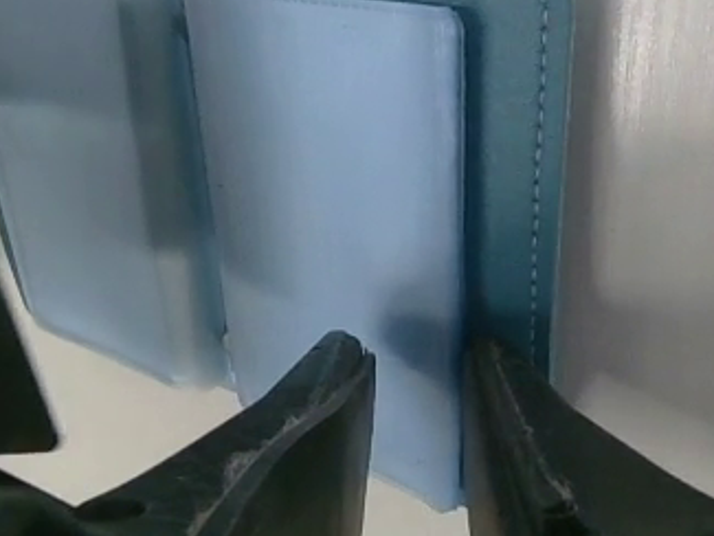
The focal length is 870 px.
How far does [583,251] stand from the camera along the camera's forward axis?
14.5 cm

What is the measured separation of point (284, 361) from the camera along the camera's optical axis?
18.5cm

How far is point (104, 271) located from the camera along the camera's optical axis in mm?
203

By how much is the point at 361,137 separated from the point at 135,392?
0.408 ft

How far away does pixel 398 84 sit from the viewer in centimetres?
13.8

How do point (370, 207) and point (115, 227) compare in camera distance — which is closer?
point (370, 207)

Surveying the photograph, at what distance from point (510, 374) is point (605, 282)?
0.133 ft

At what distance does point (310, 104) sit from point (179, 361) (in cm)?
7.7

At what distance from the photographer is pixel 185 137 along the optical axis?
176 mm

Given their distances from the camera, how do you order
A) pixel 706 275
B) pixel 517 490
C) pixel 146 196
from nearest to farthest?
pixel 517 490
pixel 706 275
pixel 146 196

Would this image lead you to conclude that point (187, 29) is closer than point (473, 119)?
No

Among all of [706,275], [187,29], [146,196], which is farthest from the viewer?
[146,196]

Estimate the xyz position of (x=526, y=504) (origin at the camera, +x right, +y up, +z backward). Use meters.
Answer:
(0.016, -0.022, -0.078)

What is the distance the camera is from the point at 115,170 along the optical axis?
0.185m

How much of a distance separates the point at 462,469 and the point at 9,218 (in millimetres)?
127

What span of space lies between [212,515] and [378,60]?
0.290 feet

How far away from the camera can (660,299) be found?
0.141 meters

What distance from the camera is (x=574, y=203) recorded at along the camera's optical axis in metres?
0.142

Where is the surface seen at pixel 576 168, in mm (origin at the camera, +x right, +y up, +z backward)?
(36, 16, -139)

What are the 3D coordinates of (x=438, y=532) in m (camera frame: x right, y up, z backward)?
(0.019, -0.061, -0.197)

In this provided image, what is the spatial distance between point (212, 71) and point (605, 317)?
85mm

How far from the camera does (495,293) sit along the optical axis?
0.148m

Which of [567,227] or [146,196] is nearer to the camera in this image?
[567,227]
